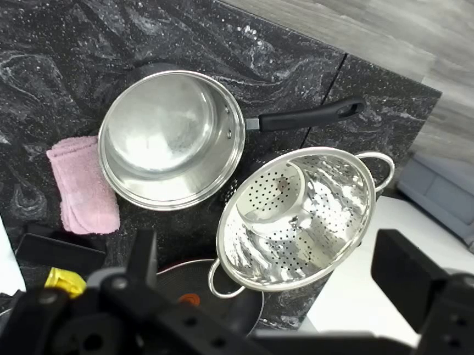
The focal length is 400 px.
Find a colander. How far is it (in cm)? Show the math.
Pixel: (316, 241)
Opposite edges: (234, 192), (352, 250)
Size in the image = √((352 - 234)² + (250 - 192)²) = 131 px
True size ≈ 18.9 cm
Distance = focal length · true size / size in the image = 400 · 18.9 / 131 = 57.7 cm
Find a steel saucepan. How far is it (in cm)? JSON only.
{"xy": [170, 136], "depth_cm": 56.9}
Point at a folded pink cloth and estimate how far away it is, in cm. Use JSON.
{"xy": [86, 189], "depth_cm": 55.3}
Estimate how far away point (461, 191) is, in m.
1.879
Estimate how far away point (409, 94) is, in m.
0.655
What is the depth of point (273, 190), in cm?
66.0
